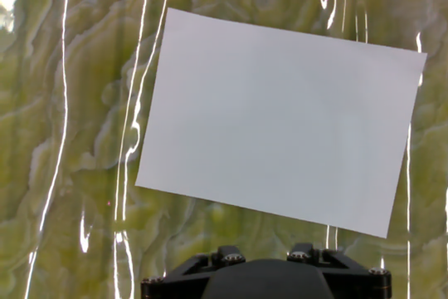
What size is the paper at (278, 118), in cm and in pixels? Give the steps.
True size ≈ 30.2 cm
Endpoints: (154, 93), (405, 145)
Size in the image = sqrt((405 - 154)^2 + (145 - 93)^2) = 256 px
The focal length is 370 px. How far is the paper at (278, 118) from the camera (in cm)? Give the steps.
Depth = focal length * true size / size in the image = 370 * 30.2 / 256 = 43.6 cm
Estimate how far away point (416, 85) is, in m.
0.436
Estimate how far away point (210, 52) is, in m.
0.445
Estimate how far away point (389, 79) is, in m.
0.436
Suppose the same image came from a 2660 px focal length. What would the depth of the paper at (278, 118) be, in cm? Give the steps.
Depth = focal length * true size / size in the image = 2660 * 30.2 / 256 = 313.8 cm
